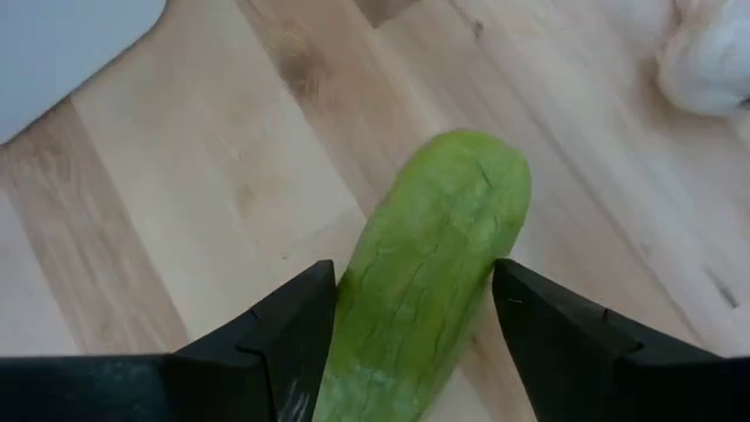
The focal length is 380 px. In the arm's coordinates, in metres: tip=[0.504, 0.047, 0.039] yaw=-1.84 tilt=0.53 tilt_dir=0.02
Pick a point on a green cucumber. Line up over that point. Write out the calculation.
Green cucumber: pixel (447, 220)
Spot straight below the gripper: (417, 277)
Offset right in the picture ≈ 0.009 m
Offset up in the picture ≈ 0.016 m
Picture right, in the arm's axes = (cos(yaw), sin(yaw)) = (cos(-1.84), sin(-1.84)) = (-0.266, -0.964)
Picture up, in the arm's axes = (-sin(yaw), cos(yaw)) = (0.964, -0.266)
Move = offset right × picture right + offset up × picture up = 0.009 × (-0.266, -0.964) + 0.016 × (0.964, -0.266) = (0.013, -0.013) m
Goal = tip + move = (0.504, 0.047) + (0.013, -0.013) = (0.517, 0.034) m
Length of the move = √(0.013² + (-0.013)²) = 0.018 m
Lined up already (within 0.02 m)? 0.018 < 0.02, so yes
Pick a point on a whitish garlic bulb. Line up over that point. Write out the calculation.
Whitish garlic bulb: pixel (704, 58)
Spot straight below the gripper: (417, 277)
Offset right in the picture ≈ 0.087 m
Offset up in the picture ≈ 0.064 m
Picture right, in the arm's axes = (cos(yaw), sin(yaw)) = (cos(-1.84), sin(-1.84)) = (-0.266, -0.964)
Picture up, in the arm's axes = (-sin(yaw), cos(yaw)) = (0.964, -0.266)
Move = offset right × picture right + offset up × picture up = 0.087 × (-0.266, -0.964) + 0.064 × (0.964, -0.266) = (0.039, -0.101) m
Goal = tip + move = (0.504, 0.047) + (0.039, -0.101) = (0.543, -0.054) m
Length of the move = √(0.039² + (-0.101)²) = 0.108 m
Lined up already (within 0.02 m)? 0.108 ≥ 0.02, so no
